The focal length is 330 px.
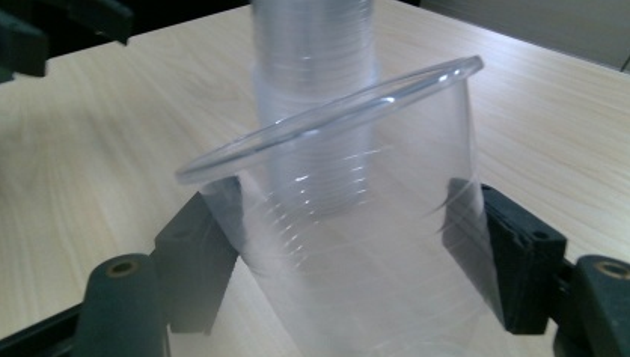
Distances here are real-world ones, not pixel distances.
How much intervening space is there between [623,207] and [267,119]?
0.817 feet

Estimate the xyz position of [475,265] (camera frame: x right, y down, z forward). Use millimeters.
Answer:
(38, 21, 77)

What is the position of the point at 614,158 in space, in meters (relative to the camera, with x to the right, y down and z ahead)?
(0.238, -0.016, 0.258)

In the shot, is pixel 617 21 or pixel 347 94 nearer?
pixel 347 94

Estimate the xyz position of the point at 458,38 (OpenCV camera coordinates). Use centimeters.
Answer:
(18.7, -18.3, 42.4)

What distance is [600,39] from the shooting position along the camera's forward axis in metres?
1.249

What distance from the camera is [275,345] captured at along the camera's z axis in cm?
16.7

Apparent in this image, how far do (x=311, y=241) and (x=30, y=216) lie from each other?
0.844 feet

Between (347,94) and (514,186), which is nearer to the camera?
(347,94)

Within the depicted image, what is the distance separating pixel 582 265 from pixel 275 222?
6.2cm

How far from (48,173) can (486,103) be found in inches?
15.38

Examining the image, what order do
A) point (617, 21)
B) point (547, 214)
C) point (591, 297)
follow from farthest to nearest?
1. point (617, 21)
2. point (547, 214)
3. point (591, 297)

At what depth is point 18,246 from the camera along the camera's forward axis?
0.214 metres

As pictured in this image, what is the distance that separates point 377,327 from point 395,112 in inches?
1.97

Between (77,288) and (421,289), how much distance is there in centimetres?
20.5

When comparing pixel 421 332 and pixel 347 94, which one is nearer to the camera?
pixel 421 332

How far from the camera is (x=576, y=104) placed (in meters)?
0.313

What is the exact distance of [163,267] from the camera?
71 mm

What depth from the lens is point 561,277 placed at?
0.234ft

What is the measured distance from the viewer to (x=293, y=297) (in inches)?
3.10

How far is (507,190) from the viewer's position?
0.778 feet

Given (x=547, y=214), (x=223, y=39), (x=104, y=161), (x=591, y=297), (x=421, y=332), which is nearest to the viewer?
(x=591, y=297)

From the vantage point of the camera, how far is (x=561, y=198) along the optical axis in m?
0.231
